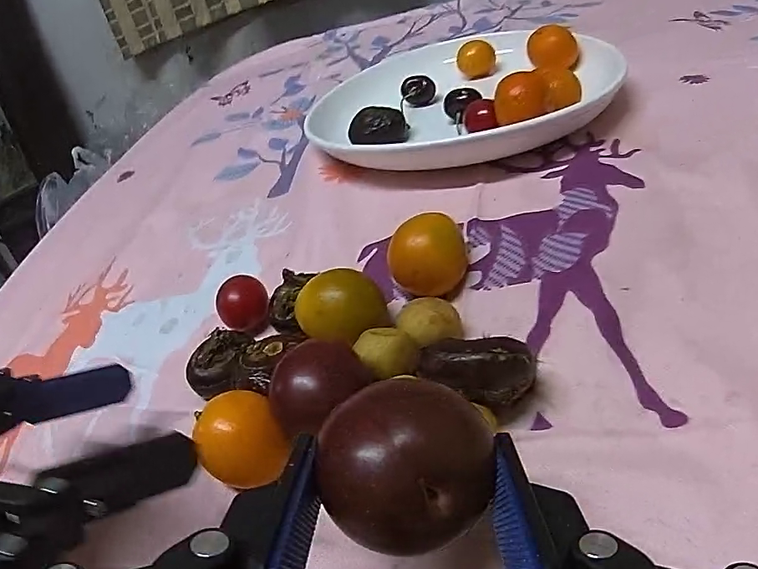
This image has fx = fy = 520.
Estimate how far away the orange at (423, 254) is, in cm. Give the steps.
Real span ≈ 3.6 cm
Edges: (387, 254), (466, 254)
Span in pixels = 466 - 387 = 79 px
Depth = focal length × real span / span in pixels = 520 × 3.6 / 79 = 23.7 cm
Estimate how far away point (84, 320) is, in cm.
33.2
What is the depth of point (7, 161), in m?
1.32
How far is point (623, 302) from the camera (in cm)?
20.5
